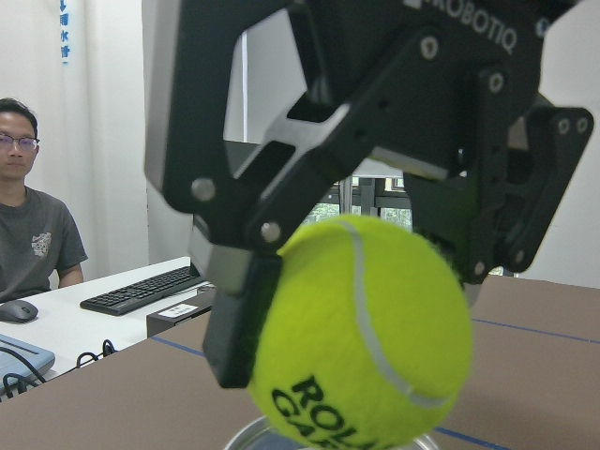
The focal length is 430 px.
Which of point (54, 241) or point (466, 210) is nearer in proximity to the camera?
point (466, 210)

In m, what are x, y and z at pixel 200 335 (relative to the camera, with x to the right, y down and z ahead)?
(-0.174, 0.189, 0.759)

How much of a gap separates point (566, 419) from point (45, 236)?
1595 mm

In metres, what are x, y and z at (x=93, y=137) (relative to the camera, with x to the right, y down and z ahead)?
(-1.121, -0.486, 2.359)

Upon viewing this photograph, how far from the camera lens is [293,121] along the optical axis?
0.390ft

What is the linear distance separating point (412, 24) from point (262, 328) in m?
0.09

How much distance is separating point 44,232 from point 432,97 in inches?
66.83

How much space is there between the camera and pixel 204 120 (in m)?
0.09

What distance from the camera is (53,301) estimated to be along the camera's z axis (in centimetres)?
119.8

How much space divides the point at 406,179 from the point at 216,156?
82 millimetres

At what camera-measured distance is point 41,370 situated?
0.79 metres

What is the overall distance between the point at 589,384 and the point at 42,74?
2.65 meters

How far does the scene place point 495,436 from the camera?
0.50m

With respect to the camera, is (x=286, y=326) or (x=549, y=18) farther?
(x=549, y=18)

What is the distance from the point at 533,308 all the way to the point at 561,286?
0.779ft

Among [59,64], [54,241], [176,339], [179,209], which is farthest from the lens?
[59,64]

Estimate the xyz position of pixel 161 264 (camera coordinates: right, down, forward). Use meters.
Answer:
(-0.510, 0.140, 1.606)

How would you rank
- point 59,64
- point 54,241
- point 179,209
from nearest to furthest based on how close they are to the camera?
1. point 179,209
2. point 54,241
3. point 59,64

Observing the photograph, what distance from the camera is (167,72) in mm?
90

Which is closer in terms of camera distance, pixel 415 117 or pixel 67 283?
pixel 415 117

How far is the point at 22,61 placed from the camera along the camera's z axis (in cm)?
228.8

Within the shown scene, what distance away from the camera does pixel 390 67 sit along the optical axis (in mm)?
104

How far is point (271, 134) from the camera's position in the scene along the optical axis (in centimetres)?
12.1
